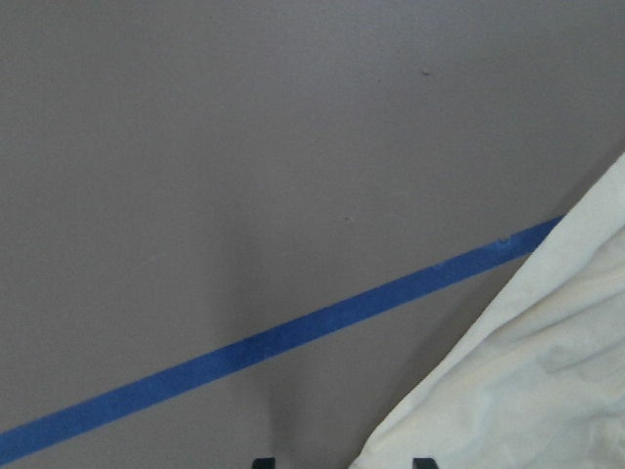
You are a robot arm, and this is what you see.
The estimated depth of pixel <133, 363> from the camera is 6.2 inches.
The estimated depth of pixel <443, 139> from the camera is 7.4 inches.
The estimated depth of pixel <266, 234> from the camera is 6.7 inches.
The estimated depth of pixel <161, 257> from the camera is 6.4 inches.
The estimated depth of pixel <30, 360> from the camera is 6.0 inches.
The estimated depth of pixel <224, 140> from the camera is 6.7 inches.
